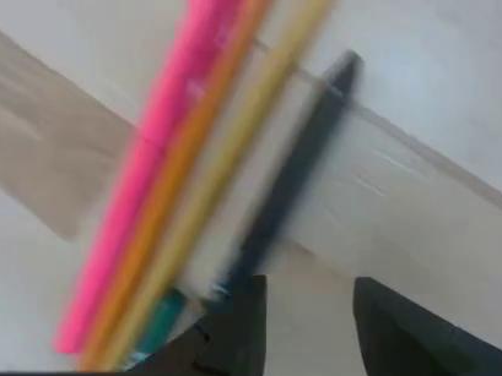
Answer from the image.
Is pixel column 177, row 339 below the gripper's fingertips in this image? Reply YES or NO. YES.
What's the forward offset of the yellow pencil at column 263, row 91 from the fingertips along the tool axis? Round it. 3 cm.
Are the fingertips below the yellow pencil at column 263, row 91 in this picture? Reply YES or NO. YES.
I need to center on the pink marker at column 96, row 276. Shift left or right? Left.
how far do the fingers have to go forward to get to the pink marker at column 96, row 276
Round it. 2 cm.
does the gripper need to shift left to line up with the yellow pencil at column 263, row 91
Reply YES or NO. YES.
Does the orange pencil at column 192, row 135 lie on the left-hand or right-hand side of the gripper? Left.
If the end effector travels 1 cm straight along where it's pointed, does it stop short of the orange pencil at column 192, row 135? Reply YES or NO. YES.
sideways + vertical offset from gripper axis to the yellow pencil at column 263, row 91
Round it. Left by 1 cm, up by 5 cm.
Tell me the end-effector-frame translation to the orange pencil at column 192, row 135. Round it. Left by 4 cm, up by 4 cm, forward by 3 cm.
